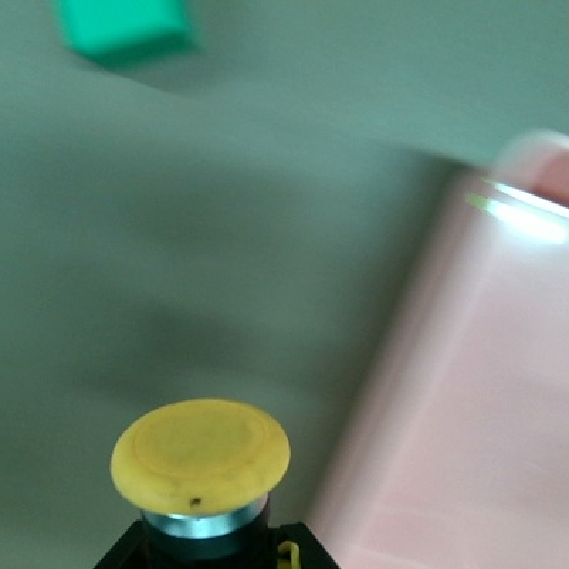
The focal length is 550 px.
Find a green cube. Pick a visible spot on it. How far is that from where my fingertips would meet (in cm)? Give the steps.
Where the fingertips would meet: pixel (221, 542), depth ≈ 16.4 cm
Green cube: pixel (117, 34), depth ≈ 24.3 cm
Forward = object depth − fingertip depth = 24.3 − 16.4 = 7.9 cm
Right of the fingertips ≈ -5.2 cm
Down from the fingertips ≈ -19.7 cm
Straight-line distance = √(forward² + right² + down²) = √(7.9² + (-5.2)² + (-19.7)²) = 21.9 cm
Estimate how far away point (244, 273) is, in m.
0.317
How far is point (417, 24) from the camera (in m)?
0.271
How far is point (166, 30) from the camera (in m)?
0.243
